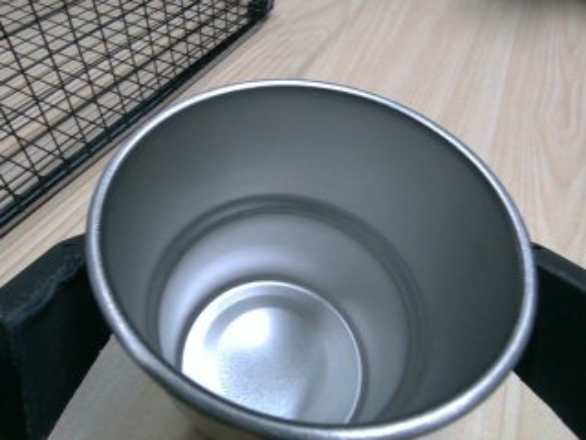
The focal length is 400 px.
closer to camera (the point at [288, 288] vs the point at [396, 109]): point at [396, 109]
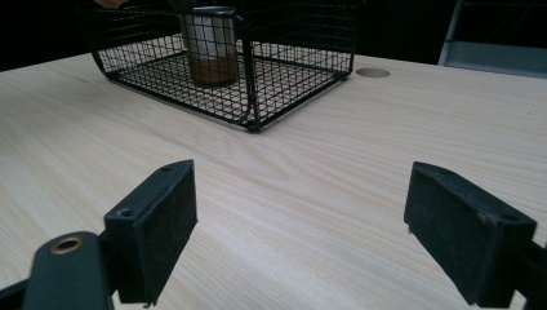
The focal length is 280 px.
closer to camera (the point at [361, 295] vs the point at [532, 159]): point at [361, 295]
